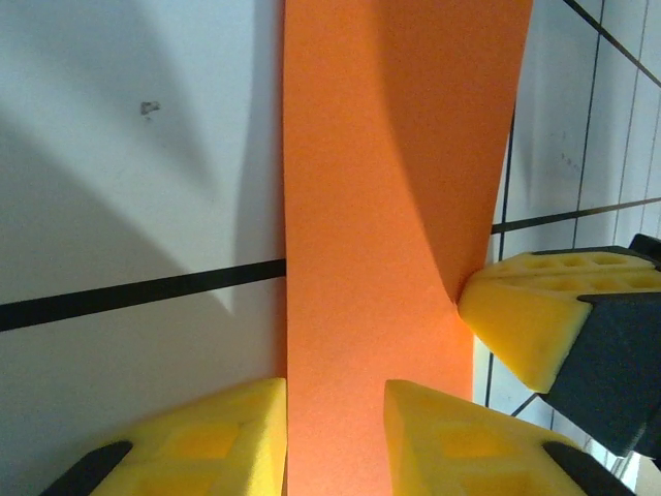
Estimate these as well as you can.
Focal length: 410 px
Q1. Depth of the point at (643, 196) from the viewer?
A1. The camera is 0.368 metres from the point at (643, 196).

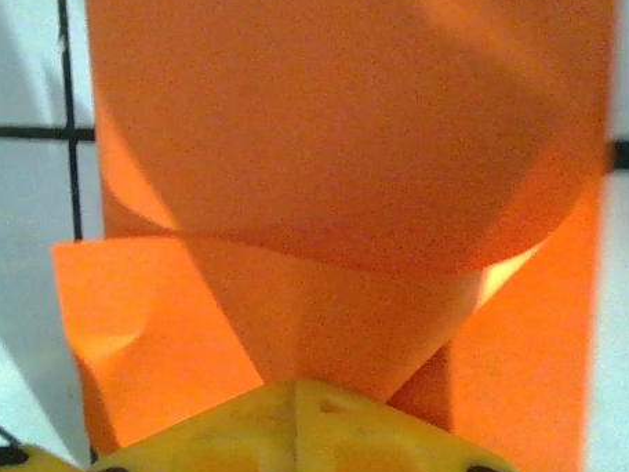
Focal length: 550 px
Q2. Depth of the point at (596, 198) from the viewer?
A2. The camera is 0.065 metres from the point at (596, 198).

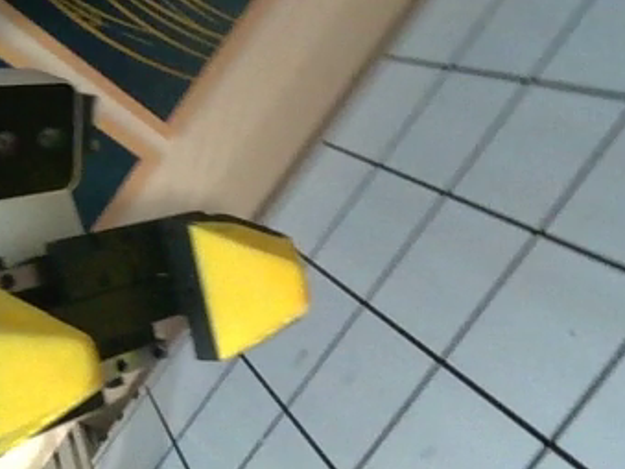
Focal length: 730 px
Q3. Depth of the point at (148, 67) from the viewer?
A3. The camera is 0.722 metres from the point at (148, 67).

